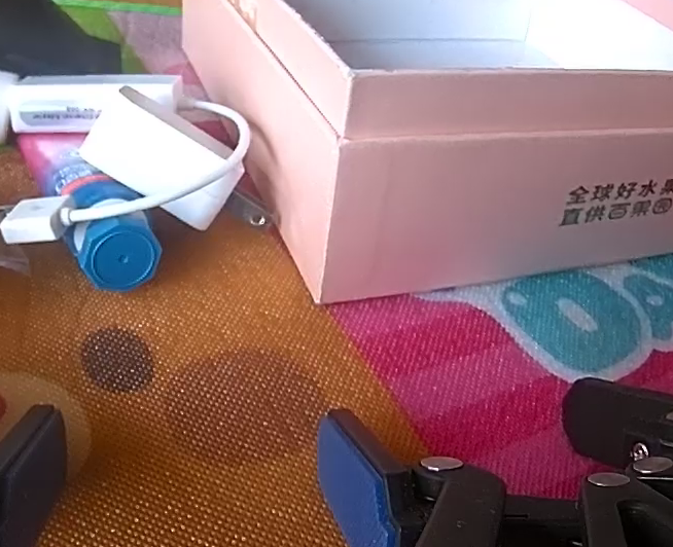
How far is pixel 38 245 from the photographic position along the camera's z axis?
217 millimetres

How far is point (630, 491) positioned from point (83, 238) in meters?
0.149

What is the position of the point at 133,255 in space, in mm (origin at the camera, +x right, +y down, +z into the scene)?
(-54, -5, 199)

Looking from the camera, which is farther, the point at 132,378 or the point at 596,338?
the point at 596,338

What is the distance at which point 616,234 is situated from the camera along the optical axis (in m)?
0.244

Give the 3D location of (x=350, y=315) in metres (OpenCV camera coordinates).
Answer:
(0.004, 0.012, 0.215)

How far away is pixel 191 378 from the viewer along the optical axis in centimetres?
18.6

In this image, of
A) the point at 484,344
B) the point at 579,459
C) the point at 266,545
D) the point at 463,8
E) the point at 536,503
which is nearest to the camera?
the point at 536,503

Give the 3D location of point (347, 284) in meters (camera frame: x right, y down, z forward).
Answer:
(0.003, 0.003, 0.216)

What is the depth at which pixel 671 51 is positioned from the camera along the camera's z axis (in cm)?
31.5

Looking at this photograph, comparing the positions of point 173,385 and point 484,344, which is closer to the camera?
point 173,385

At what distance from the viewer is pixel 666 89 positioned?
0.217 m

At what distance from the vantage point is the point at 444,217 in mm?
213

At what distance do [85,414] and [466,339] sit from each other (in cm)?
10.4

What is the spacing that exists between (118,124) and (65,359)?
68mm

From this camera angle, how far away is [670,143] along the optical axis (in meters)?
0.228

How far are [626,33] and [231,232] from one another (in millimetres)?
228

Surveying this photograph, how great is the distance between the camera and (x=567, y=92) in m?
0.204

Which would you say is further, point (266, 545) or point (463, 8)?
point (463, 8)

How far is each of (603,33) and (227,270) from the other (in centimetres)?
24.5

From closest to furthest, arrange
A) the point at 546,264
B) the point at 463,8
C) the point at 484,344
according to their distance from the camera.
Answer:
the point at 484,344, the point at 546,264, the point at 463,8

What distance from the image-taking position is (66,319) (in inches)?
7.75

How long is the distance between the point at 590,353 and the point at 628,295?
36 mm
